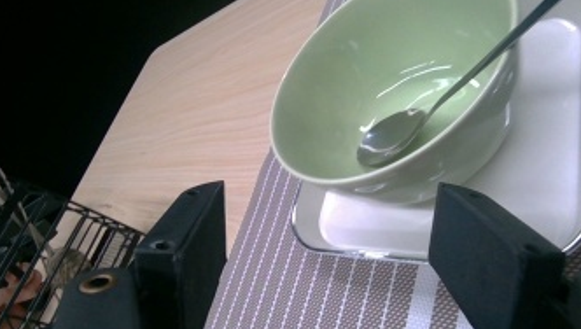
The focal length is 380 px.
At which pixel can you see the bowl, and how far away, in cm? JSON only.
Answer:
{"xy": [394, 76], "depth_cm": 22.4}

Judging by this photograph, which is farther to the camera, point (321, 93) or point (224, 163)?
point (224, 163)

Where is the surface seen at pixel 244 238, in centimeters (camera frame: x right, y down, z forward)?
(-3.5, 5.6, 28.6)

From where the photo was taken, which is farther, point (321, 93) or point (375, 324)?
point (321, 93)

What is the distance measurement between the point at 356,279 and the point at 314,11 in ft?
0.944

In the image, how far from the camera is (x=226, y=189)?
1.106 ft

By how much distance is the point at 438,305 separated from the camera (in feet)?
0.555

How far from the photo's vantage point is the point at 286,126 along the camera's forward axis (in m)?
0.207

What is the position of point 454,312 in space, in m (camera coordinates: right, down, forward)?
(0.072, 0.065, 0.163)

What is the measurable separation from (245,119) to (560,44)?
10.19 inches

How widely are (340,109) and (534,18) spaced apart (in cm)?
11.7

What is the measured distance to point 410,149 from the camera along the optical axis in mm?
204

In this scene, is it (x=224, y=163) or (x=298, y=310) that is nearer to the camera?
(x=298, y=310)

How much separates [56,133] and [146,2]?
0.565 m

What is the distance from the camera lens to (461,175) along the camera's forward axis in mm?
160

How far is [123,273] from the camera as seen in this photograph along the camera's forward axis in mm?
68

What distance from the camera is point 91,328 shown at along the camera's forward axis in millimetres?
54

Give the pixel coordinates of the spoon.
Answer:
(436, 102)

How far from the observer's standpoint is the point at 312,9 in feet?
1.303
